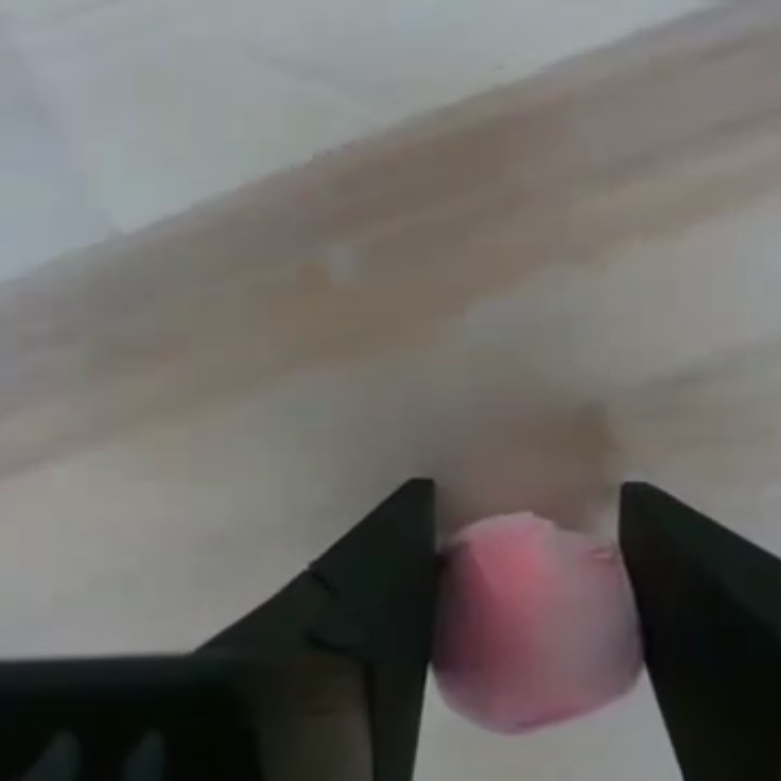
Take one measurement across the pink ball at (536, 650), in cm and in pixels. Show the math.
True size ≈ 2.7 cm
Opposite edges: (517, 515), (547, 724)
Size in pixels = √((547 - 517)² + (724 - 515)²) = 211 px
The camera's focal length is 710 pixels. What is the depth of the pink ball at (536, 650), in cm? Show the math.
Depth = focal length × true size / size in pixels = 710 × 2.7 / 211 = 9.1 cm
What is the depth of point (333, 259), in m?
0.099
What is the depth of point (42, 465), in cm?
10.6
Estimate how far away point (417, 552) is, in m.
0.082
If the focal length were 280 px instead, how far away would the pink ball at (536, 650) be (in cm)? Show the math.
Depth = focal length × true size / size in pixels = 280 × 2.7 / 211 = 3.6 cm
